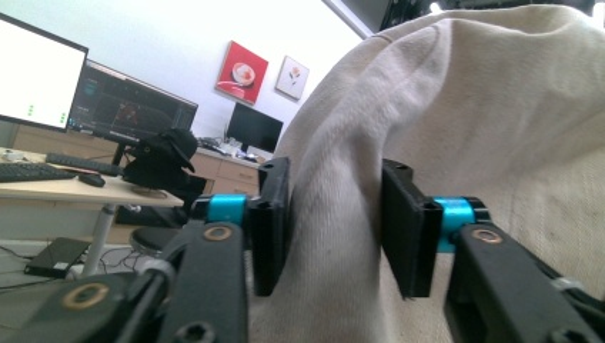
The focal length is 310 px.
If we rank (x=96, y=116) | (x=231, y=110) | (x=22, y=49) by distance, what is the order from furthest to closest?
(x=231, y=110), (x=96, y=116), (x=22, y=49)

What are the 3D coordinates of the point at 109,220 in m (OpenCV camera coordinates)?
(-0.983, 0.251, 1.563)

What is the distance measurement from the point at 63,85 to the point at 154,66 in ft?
5.04

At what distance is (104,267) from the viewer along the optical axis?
181.8 centimetres

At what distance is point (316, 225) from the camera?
0.09 metres

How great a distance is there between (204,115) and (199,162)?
0.72 metres

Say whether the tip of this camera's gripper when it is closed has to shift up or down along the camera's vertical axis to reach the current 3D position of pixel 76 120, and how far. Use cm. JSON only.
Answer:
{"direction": "up", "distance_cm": 23.3}

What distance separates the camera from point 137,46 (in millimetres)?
2504

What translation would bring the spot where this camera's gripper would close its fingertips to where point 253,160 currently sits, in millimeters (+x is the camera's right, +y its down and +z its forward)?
(-492, -110, 2921)

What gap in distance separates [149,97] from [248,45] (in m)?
1.87

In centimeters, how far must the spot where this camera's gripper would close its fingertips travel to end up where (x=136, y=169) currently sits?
141.5

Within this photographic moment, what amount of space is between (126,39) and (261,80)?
1321mm

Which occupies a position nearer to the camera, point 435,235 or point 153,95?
point 435,235

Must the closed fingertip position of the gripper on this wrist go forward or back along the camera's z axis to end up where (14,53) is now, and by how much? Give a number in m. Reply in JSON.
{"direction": "forward", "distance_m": 0.991}

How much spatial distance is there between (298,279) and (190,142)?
4.754 ft

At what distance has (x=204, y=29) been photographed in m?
2.83

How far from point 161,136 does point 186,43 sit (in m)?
1.77

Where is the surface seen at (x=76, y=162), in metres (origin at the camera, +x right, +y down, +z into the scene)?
(-1.032, -0.041, 1.401)

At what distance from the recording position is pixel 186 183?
143.1 cm

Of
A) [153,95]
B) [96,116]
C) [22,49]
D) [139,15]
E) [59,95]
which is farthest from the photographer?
[139,15]

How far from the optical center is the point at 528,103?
15.3cm

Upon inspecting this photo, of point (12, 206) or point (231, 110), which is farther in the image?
point (231, 110)

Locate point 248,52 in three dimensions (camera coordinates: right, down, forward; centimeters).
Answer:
(-55.2, -122.4, 317.9)

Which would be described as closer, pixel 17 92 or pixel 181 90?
pixel 17 92

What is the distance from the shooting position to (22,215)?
4.316 feet

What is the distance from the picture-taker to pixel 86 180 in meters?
1.22

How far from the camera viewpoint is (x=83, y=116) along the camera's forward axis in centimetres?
138.7
